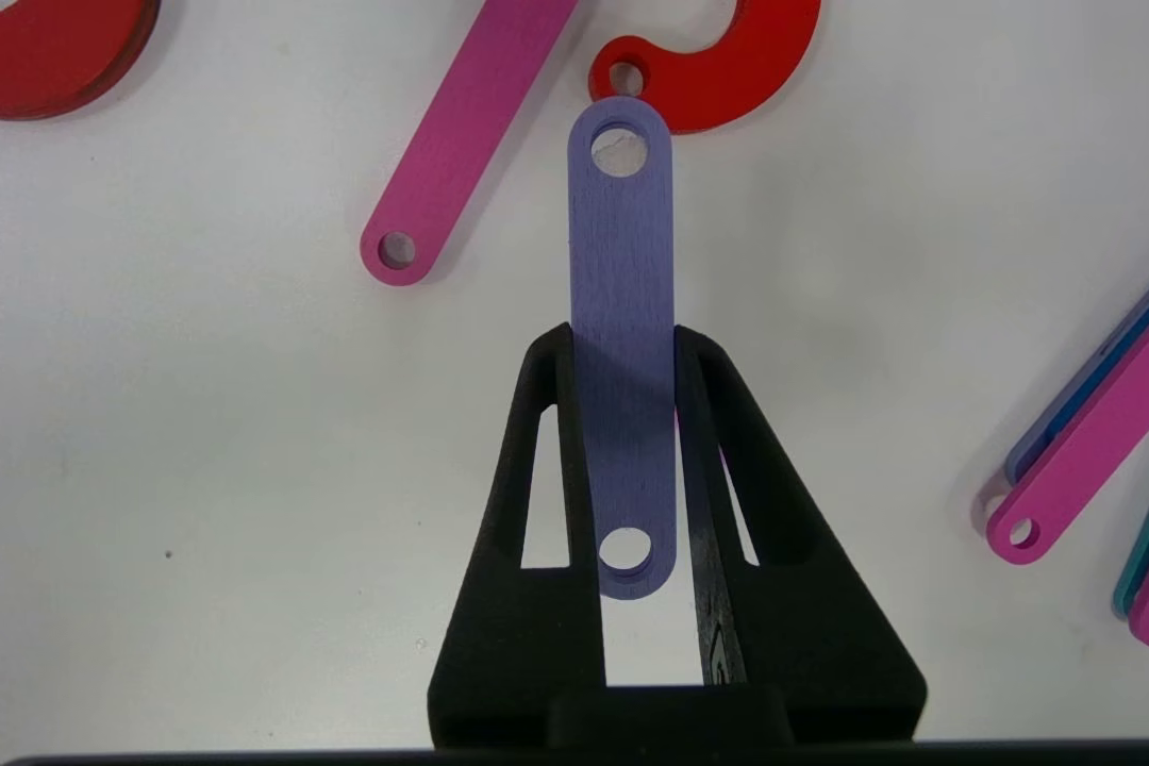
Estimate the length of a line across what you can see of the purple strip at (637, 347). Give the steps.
Real size ≈ 1.8 cm
Edge pixels: (573, 348), (674, 347)
Size in pixels = √((674 - 573)² + (348 - 347)²) = 101 px
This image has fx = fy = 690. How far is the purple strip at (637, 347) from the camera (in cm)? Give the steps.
Distance from the camera = focal length · real size / size in pixels = 690 · 1.8 / 101 = 12.3 cm
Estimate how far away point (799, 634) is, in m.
0.071
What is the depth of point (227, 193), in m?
0.163
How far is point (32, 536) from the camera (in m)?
0.171
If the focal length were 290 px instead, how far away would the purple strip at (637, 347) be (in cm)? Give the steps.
Distance from the camera = focal length · real size / size in pixels = 290 · 1.8 / 101 = 5.2 cm
